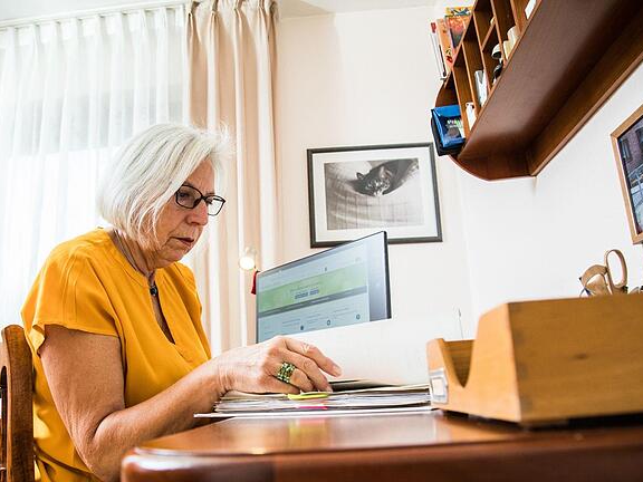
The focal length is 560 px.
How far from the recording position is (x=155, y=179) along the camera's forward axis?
1.14m

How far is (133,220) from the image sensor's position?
113 centimetres

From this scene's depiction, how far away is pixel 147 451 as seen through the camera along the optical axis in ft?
0.94

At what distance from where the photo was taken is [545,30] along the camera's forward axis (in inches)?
46.2

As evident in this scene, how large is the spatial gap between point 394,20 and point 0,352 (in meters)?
2.42

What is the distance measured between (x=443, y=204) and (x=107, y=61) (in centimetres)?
178

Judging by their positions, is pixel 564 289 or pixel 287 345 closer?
pixel 287 345

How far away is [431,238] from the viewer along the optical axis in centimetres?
248

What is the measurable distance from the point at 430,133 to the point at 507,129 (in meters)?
0.97

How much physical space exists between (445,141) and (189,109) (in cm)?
129

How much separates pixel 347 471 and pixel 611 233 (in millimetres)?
1289

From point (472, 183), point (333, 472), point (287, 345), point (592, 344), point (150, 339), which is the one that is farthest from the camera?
point (472, 183)

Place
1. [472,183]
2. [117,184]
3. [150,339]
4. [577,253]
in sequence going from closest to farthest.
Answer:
[150,339] → [117,184] → [577,253] → [472,183]

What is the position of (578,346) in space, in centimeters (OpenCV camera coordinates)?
(14, 6, 32)

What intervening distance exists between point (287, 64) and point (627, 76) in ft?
5.78

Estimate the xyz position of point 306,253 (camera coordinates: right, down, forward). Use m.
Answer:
(-0.07, 0.06, 2.49)

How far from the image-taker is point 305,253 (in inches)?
98.1

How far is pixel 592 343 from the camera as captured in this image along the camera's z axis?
33cm

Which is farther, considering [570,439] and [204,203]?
[204,203]

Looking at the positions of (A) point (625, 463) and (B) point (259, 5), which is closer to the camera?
(A) point (625, 463)

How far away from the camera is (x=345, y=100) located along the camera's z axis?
2.65 metres

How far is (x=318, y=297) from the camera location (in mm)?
1356

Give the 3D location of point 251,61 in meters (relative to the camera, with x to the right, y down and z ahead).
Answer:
(-0.33, -0.85, 2.66)
